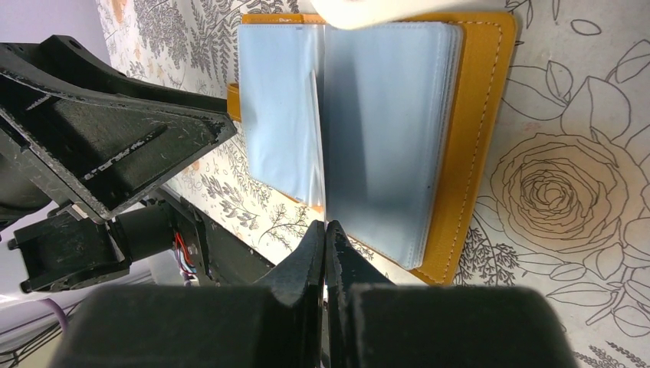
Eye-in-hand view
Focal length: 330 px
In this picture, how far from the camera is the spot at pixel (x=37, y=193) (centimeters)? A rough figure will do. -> Its depth is about 19 cm.
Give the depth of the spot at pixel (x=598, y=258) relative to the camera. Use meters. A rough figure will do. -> It's about 0.10 m away.
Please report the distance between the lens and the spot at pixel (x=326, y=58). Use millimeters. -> I'd estimate 148 mm.
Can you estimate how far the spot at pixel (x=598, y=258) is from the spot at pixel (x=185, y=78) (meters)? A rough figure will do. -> 0.32 m or so.
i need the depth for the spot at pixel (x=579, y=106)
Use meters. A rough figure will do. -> Depth: 0.09 m.
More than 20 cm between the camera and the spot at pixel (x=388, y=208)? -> no
